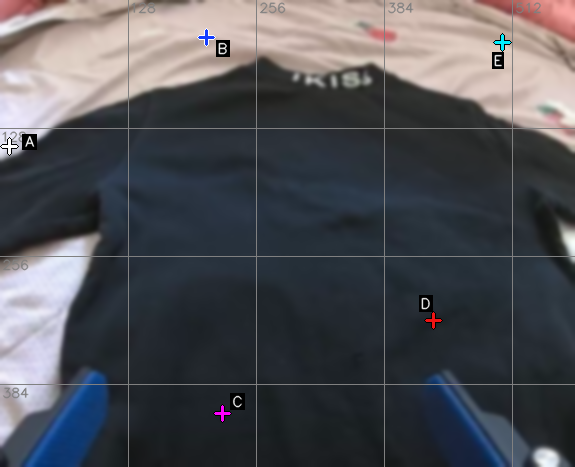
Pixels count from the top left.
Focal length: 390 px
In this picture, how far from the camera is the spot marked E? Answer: 57.4cm
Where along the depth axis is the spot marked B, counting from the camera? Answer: 42.7cm
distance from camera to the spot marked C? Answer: 20.1cm
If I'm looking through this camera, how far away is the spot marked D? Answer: 24.8cm
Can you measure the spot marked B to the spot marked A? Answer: 25.9cm
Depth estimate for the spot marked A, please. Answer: 32.8cm
